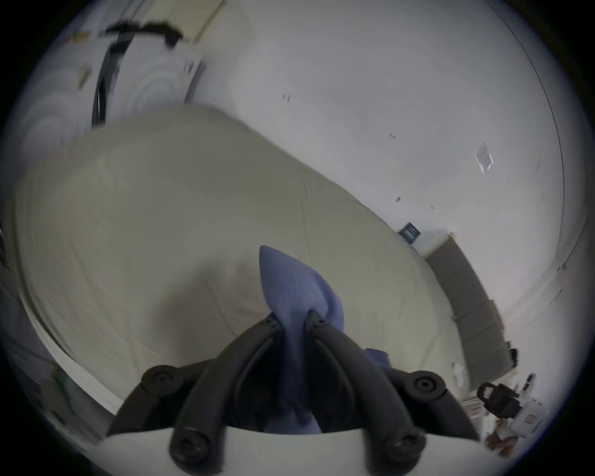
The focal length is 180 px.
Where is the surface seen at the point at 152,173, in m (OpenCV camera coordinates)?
(-0.351, -0.158, 0.307)

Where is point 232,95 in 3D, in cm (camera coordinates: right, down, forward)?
(-41.1, -90.3, 81.1)

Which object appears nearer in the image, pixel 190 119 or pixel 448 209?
pixel 190 119

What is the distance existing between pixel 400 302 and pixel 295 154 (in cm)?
98.1

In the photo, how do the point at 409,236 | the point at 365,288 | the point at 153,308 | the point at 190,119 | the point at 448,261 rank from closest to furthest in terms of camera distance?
1. the point at 153,308
2. the point at 365,288
3. the point at 190,119
4. the point at 448,261
5. the point at 409,236

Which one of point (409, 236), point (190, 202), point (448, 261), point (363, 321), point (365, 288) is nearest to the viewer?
point (190, 202)

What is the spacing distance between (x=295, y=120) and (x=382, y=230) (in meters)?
0.834

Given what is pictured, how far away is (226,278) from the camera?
28.3 centimetres

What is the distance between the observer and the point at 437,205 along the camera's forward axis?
1045 mm

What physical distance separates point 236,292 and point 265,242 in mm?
143

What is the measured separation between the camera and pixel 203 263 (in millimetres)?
275

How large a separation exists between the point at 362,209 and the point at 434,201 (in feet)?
2.139

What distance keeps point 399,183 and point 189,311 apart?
1263mm

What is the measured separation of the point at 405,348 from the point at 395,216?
3.271 feet

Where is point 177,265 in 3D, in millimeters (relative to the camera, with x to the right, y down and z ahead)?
(-198, 44, 243)

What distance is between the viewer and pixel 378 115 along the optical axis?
2.582 ft

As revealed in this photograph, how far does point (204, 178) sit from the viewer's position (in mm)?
403

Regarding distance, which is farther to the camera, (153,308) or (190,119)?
(190,119)

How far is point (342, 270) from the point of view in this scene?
0.486m

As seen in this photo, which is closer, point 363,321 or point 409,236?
point 363,321

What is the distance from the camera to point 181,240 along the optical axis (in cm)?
27.3

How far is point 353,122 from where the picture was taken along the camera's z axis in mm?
847

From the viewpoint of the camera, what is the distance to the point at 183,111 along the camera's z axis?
0.584 meters
